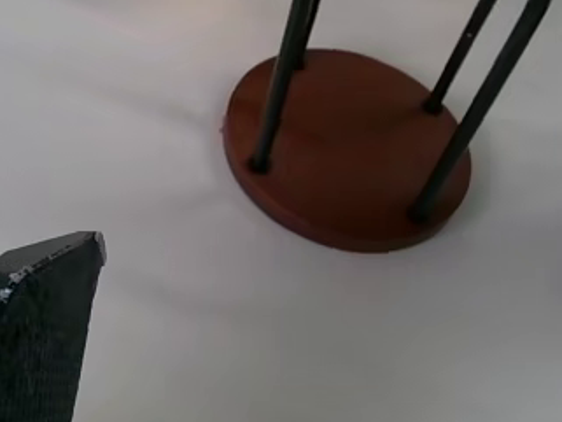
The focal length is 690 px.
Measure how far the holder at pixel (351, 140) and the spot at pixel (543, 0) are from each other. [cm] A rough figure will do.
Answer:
11 cm
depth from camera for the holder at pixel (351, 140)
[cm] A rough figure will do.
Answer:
28 cm
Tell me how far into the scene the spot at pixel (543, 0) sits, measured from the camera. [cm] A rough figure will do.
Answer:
19 cm
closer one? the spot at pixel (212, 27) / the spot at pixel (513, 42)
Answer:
the spot at pixel (513, 42)
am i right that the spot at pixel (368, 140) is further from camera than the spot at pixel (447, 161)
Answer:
yep
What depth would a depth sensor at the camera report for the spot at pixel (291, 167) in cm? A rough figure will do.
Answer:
27 cm
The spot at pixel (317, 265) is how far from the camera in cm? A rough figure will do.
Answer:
25 cm
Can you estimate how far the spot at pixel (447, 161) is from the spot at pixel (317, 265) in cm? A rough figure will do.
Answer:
6 cm
